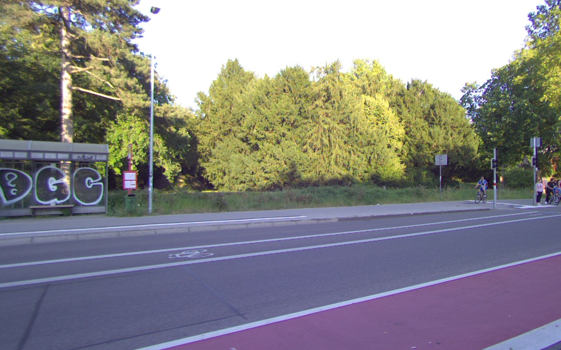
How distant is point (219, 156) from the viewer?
45.4m

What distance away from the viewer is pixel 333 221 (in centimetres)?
1286

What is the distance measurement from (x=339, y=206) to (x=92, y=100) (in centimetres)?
3247

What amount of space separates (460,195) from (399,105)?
90.7 ft

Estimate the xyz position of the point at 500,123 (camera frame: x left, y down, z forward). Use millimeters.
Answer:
(-33583, -7555, 50481)

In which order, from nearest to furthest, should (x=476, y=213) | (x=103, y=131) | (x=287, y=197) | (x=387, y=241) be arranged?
(x=387, y=241), (x=476, y=213), (x=287, y=197), (x=103, y=131)

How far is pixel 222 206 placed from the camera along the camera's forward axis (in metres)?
16.6

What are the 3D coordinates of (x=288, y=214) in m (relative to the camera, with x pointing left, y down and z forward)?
(-0.36, 1.57, 14.01)

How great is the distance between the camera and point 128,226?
34.8ft

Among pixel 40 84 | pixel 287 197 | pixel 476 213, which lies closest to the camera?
pixel 476 213

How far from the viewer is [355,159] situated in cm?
3911

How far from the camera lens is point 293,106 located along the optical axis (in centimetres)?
4150

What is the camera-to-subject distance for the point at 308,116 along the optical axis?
41490mm

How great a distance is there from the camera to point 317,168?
1637 inches

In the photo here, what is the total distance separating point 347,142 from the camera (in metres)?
41.6

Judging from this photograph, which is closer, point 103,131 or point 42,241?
point 42,241

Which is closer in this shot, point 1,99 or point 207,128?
point 1,99

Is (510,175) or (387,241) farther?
(510,175)

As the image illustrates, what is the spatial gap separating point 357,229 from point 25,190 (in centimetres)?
1335

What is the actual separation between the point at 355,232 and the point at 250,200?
8.80 m

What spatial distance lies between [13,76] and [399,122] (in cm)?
4408

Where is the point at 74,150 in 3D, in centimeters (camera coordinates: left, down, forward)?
(821, -95, 1397)

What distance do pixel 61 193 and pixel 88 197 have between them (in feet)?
3.36
